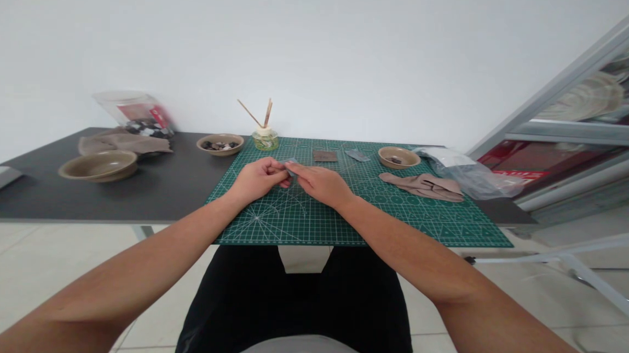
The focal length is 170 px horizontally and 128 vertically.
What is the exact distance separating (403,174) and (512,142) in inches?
60.29

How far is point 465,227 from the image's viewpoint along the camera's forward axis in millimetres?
342

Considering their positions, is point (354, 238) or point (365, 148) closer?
point (354, 238)

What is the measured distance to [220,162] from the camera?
1.621ft

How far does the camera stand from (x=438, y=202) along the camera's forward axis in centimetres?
38.7

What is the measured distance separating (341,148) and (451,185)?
0.32 m

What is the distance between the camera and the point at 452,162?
447 millimetres

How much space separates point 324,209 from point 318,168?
4.47 inches

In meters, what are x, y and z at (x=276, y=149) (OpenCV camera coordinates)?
(-0.114, -0.109, 0.519)

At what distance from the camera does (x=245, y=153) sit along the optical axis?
49.2 cm

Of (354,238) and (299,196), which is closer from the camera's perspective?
(354,238)

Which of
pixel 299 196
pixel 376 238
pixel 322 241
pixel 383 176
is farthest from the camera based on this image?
pixel 383 176

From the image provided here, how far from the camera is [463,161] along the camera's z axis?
0.47 metres

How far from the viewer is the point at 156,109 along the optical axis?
484 mm

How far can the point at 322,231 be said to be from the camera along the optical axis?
1.035ft

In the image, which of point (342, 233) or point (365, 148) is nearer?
point (342, 233)

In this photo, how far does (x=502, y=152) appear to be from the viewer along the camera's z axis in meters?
1.36

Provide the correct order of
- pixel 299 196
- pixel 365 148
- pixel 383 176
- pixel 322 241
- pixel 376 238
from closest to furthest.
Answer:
pixel 376 238, pixel 322 241, pixel 299 196, pixel 383 176, pixel 365 148

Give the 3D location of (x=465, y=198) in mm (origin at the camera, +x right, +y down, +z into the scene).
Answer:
(357, 69, 398)

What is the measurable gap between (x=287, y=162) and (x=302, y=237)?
0.19 metres

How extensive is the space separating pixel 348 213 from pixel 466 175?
1.261ft

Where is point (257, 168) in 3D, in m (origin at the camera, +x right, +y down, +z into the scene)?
(-0.105, -0.018, 0.314)

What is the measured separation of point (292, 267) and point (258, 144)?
2.802ft
